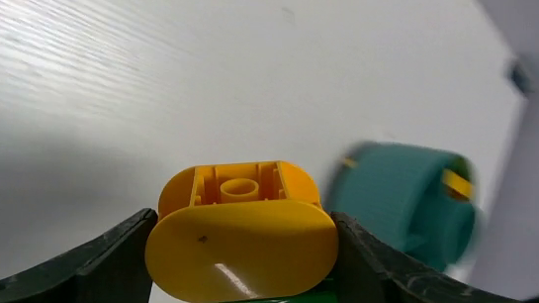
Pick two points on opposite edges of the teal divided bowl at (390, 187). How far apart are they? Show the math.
Real size ≈ 13.5 cm
Opposite edges: (348, 161), (474, 226)
Apparent size = √((474 - 348)² + (226 - 161)²) = 142 px
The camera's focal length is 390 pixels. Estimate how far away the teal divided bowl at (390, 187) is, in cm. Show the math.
Distance = focal length × real size / apparent size = 390 × 13.5 / 142 = 37.1 cm
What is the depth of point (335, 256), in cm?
12.7
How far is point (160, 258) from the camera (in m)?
0.12
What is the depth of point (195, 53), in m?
0.28
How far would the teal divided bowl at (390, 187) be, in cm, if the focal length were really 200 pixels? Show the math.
Distance = focal length × real size / apparent size = 200 × 13.5 / 142 = 19.0 cm
